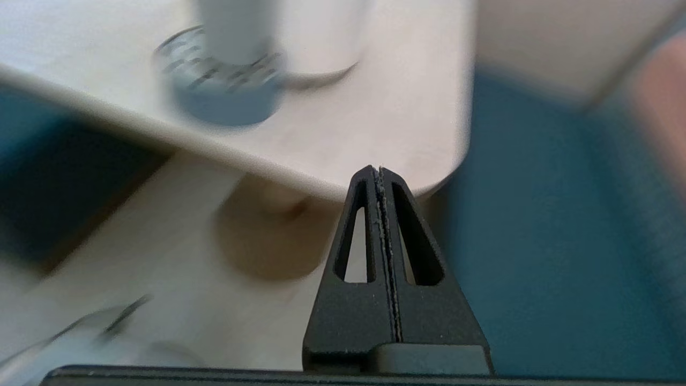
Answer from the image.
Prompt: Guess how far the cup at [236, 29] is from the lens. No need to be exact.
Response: I'd say 32 cm.

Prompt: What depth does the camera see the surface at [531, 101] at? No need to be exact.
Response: Roughly 119 cm.

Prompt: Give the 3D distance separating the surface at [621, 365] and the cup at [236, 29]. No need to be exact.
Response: 81 cm or so.

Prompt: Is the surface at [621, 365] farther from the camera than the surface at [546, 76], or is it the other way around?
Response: That's the surface at [546, 76].

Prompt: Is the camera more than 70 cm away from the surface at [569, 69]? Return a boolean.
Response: True

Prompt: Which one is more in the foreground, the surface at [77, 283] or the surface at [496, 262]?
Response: That would be the surface at [496, 262].

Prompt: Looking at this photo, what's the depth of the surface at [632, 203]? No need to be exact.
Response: Maybe 92 cm.

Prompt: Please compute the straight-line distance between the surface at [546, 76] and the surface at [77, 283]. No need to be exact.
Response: Best guess: 174 cm.

